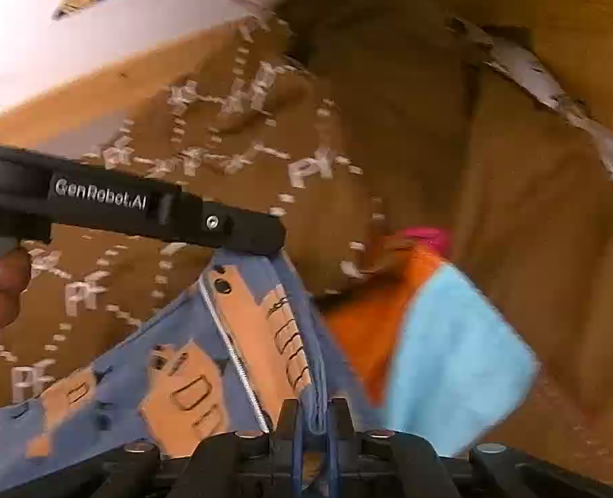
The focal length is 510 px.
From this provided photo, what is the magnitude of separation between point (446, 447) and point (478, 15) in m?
0.42

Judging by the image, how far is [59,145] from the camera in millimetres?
558

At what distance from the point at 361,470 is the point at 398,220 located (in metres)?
0.17

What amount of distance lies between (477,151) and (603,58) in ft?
0.53

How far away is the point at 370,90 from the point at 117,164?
11.12 inches

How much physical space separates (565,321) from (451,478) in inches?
3.34

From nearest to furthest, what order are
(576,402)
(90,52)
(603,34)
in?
(576,402) < (603,34) < (90,52)

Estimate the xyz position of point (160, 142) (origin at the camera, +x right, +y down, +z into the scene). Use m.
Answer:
(-0.142, -0.105, 0.477)

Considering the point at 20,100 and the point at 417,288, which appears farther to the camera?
the point at 20,100

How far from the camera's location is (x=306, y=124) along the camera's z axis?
30.8 cm

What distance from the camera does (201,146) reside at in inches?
16.57

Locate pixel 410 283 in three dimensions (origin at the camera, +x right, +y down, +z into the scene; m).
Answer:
(0.040, 0.013, 0.191)

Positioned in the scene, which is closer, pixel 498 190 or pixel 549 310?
pixel 549 310

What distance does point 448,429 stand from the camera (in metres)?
0.15

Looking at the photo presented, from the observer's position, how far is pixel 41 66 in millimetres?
573

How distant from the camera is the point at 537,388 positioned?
0.435 feet

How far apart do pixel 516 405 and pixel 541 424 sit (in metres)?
0.01

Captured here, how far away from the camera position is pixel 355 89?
0.34m

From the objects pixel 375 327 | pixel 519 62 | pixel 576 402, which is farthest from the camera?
pixel 519 62

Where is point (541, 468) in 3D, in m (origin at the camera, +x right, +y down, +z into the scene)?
(0.041, 0.037, 0.076)

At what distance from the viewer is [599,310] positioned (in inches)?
5.33

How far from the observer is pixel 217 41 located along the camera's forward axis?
53.4 cm
